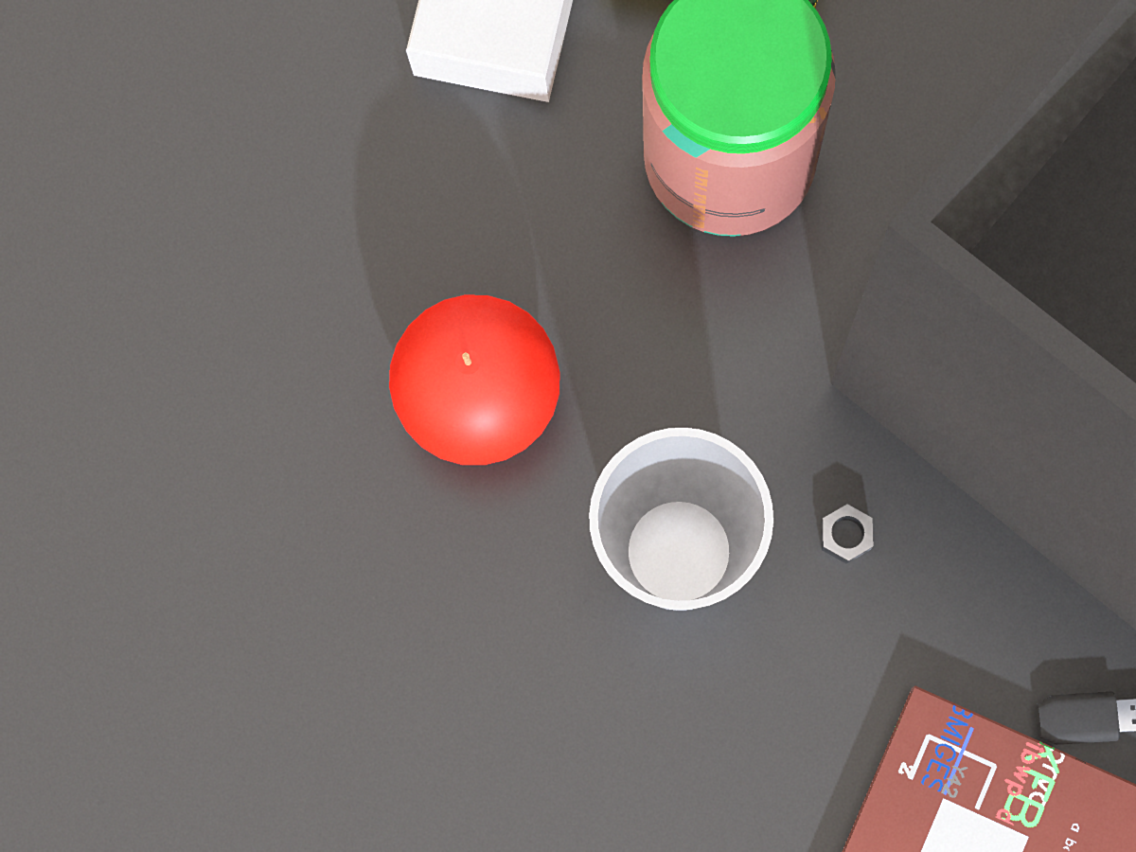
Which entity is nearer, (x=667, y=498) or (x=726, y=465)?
(x=726, y=465)

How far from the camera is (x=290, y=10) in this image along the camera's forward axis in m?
0.902

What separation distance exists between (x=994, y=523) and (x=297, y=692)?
0.281 meters

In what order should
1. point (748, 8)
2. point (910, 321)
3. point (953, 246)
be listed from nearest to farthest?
point (953, 246) → point (910, 321) → point (748, 8)

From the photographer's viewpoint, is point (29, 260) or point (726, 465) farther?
point (29, 260)

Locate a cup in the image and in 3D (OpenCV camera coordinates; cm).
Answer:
(681, 518), at (4.5, 3.6, 85.0)

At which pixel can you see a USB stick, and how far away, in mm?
[1085,718], 823 mm

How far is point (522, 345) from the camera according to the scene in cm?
81.3

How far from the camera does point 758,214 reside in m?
0.845

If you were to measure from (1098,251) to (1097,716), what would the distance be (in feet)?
0.610

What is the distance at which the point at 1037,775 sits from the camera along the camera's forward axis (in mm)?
816

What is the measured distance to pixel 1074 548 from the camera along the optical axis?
2.632 ft

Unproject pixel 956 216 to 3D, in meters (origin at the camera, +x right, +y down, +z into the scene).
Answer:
(0.127, -0.069, 0.705)

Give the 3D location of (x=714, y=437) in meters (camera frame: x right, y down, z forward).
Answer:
(0.052, 0.004, 0.768)

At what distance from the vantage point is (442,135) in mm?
889

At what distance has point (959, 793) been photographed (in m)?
0.816

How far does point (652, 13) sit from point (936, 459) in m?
0.221

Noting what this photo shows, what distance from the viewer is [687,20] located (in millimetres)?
773

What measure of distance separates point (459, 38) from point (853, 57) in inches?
6.40
